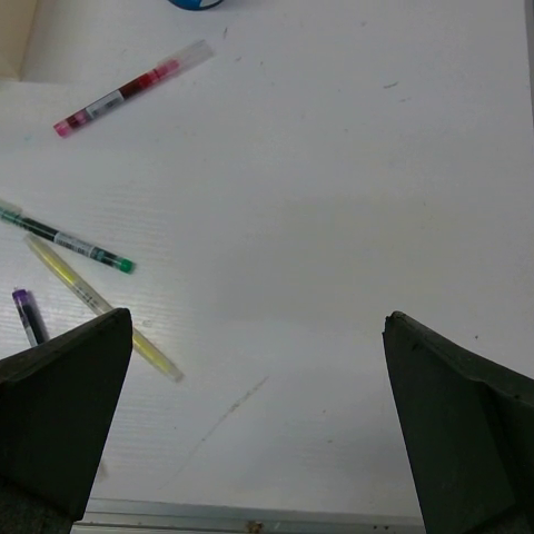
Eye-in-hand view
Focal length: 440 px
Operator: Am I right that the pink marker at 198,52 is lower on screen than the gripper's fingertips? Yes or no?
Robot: no
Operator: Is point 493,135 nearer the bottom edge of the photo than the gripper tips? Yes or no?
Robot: no
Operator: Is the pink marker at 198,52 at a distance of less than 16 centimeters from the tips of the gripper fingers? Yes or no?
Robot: no
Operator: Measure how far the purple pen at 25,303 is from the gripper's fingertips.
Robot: 23.6 centimeters
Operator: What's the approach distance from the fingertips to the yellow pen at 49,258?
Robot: 12.7 centimeters
